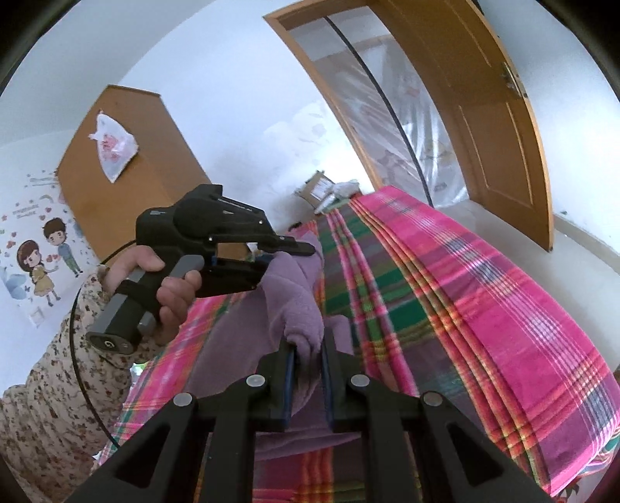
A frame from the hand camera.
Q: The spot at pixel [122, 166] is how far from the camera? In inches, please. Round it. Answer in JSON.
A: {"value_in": 33}
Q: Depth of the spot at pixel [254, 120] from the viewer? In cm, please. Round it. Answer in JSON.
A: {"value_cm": 131}
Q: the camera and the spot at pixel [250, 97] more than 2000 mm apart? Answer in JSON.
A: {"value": false}
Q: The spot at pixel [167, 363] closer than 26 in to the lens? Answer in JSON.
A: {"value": true}
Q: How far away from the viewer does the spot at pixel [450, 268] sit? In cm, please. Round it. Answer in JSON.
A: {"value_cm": 25}
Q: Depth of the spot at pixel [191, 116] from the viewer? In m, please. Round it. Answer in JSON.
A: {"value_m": 1.26}
